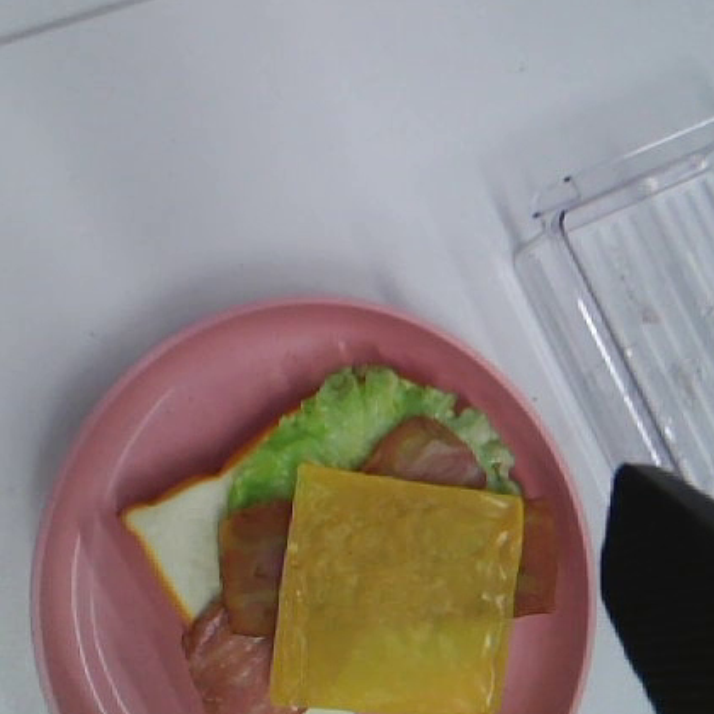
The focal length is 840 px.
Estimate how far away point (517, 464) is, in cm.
33.4
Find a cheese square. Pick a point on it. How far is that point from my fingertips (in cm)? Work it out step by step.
Where the fingertips would meet: pixel (293, 528), depth ≈ 12.1 cm
Cheese square: pixel (402, 566), depth ≈ 30.5 cm
Forward = object depth - fingertip depth = 30.5 - 12.1 = 18.4 cm
Right of the fingertips ≈ 3.9 cm
Down from the fingertips ≈ 6.2 cm
Straight-line distance = √(forward² + right² + down²) = √(18.4² + 3.9² + 6.2²) = 19.8 cm
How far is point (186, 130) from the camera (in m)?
0.353
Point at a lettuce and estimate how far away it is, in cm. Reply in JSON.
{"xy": [359, 403], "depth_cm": 32.0}
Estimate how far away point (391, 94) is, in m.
0.377
